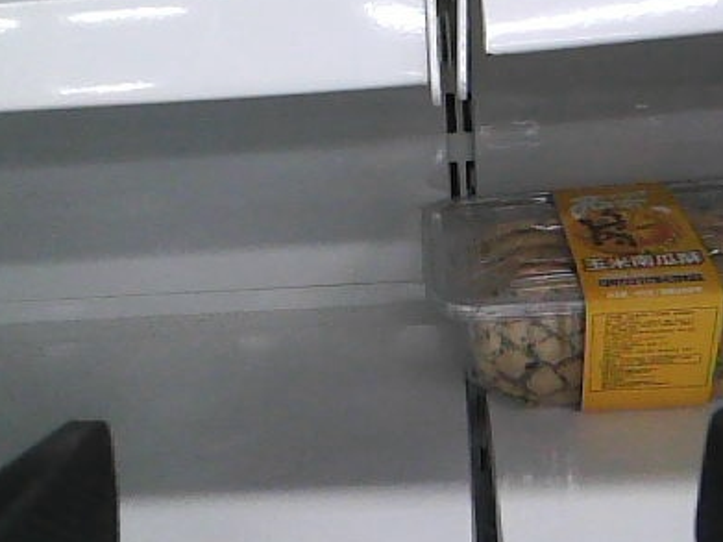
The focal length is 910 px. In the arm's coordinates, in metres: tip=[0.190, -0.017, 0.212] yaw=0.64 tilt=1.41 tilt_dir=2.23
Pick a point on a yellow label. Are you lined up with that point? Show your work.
Yellow label: at (638, 293)
Spot straight below the gripper: below the image
Offset right in the image ≈ 0.109 m
Offset up in the image ≈ 0.322 m
Image right, in the arm's axes = (cos(yaw), sin(yaw)) = (cos(0.64), sin(0.64)) = (0.802, 0.597)
Image up, in the arm's axes = (-sin(yaw), cos(yaw)) = (-0.597, 0.802)
Move = offset right × image right + offset up × image up = 0.109 × (0.802, 0.597) + 0.322 × (-0.597, 0.802) = (-0.105, 0.323) m
Target = tip + move = (0.190, -0.017) + (-0.105, 0.323) = (0.085, 0.306) m
Distance to move = √((-0.105)² + 0.323²) = 0.340 m
Lined up (within 0.02 m)? 0.340 ≥ 0.02, so no
